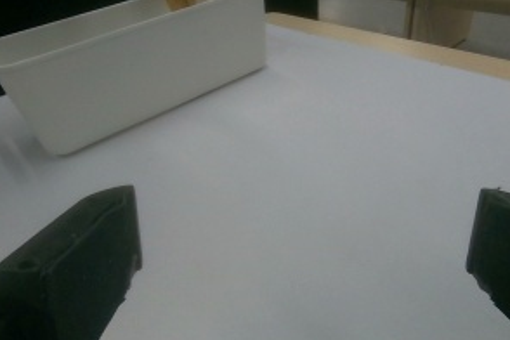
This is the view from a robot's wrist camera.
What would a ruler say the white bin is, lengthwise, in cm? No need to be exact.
roughly 26 centimeters
